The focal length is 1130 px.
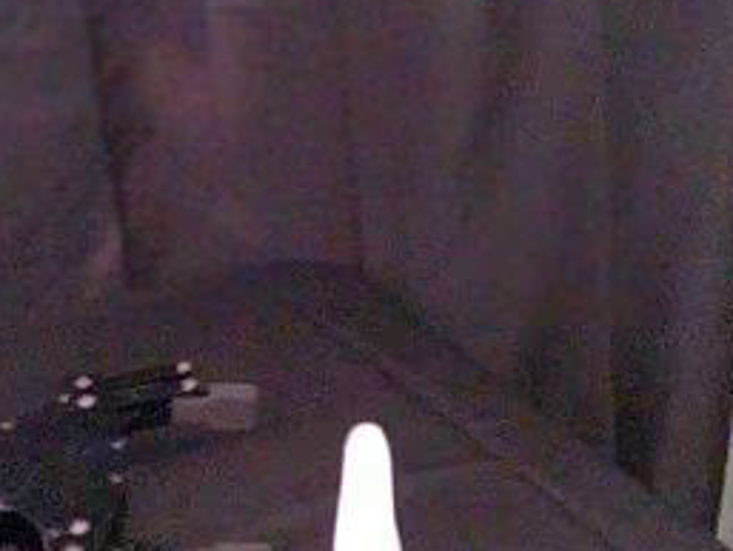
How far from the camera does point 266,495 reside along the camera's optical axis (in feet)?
2.009

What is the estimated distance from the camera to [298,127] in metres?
0.902

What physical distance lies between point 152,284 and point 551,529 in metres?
0.449

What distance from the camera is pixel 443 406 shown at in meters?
0.707

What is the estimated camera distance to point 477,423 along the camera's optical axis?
0.687m

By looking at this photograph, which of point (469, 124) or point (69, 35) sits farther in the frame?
point (469, 124)

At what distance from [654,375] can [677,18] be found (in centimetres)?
29.2

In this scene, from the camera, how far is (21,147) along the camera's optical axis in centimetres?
83.0

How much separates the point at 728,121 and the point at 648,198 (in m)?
0.087

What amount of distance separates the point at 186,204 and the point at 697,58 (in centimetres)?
41.0

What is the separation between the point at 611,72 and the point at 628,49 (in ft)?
0.070

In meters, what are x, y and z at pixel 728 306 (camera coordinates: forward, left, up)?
(0.914, -0.286, -0.025)

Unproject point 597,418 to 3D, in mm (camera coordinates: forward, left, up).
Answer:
(987, -198, -124)

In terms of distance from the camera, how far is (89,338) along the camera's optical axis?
823mm

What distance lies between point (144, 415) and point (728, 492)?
2.342ft

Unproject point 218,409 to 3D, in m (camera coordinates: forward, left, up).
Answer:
(0.459, 0.061, -0.055)

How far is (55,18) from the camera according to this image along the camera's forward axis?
2.635 ft

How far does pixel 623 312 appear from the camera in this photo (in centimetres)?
95.1

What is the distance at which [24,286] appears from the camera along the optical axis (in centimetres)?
87.3
